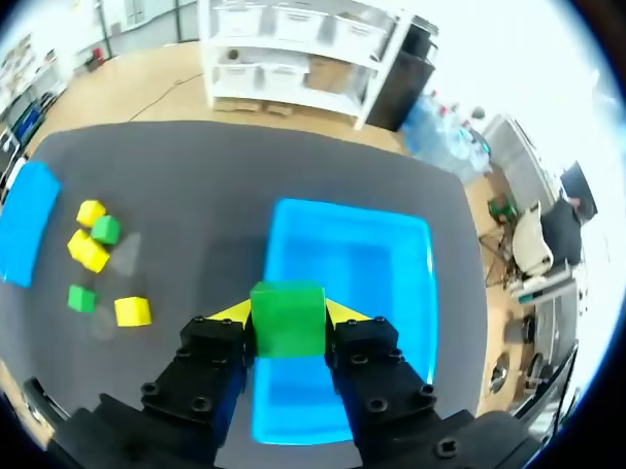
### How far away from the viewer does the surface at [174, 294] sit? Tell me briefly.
About 20.9 centimetres.

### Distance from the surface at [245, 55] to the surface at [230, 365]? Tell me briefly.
About 145.9 centimetres apart.

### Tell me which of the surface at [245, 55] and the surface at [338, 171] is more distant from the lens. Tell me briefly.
The surface at [245, 55] is deeper.

